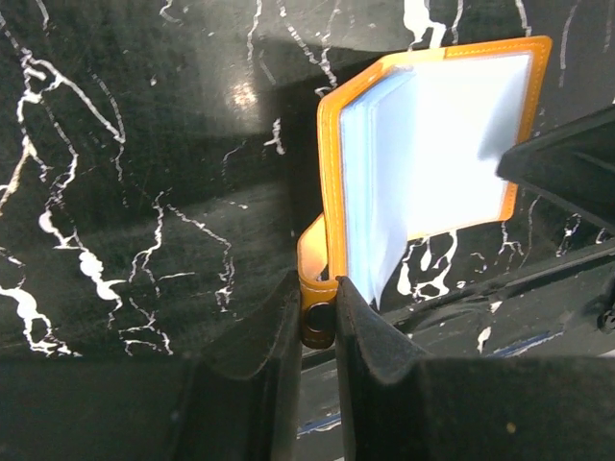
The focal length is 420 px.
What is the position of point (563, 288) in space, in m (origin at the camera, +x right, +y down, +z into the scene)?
(0.209, 0.047, 0.327)

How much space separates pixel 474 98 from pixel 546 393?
19.5 centimetres

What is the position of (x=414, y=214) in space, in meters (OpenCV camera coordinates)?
(0.059, -0.009, 0.225)

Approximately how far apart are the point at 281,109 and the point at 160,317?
0.122 meters

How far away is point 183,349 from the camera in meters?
0.232

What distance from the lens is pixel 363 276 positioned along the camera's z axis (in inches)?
6.37

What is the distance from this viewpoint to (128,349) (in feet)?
0.721

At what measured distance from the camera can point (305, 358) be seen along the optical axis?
0.274 metres

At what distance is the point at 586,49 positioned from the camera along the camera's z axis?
21.3cm

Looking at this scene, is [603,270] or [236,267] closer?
[236,267]

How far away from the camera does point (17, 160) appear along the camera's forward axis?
6.27 inches

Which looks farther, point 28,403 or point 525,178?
point 525,178

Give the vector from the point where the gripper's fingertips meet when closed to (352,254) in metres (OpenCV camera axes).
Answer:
(0.013, -0.010, 0.005)

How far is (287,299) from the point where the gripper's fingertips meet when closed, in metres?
0.034

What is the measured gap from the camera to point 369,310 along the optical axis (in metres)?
0.106

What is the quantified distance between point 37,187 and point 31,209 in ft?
0.034

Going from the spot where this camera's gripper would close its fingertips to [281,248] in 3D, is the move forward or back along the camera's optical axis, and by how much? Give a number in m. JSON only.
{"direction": "forward", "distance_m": 0.068}

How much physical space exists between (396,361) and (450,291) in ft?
0.730

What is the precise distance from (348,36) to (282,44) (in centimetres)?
2.8

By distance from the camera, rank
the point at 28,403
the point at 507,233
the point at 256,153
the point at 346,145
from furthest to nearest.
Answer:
the point at 507,233 → the point at 256,153 → the point at 346,145 → the point at 28,403

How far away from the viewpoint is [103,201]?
177 millimetres

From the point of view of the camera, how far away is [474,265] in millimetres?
274

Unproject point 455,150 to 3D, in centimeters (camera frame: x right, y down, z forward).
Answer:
(7.6, -4.1, 21.0)

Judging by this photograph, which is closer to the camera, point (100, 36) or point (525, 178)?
point (100, 36)

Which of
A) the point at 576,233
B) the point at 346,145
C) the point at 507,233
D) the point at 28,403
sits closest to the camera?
the point at 28,403

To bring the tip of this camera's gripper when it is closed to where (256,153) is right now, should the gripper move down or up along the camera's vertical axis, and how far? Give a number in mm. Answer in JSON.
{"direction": "up", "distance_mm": 54}

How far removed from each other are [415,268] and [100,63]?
196 mm
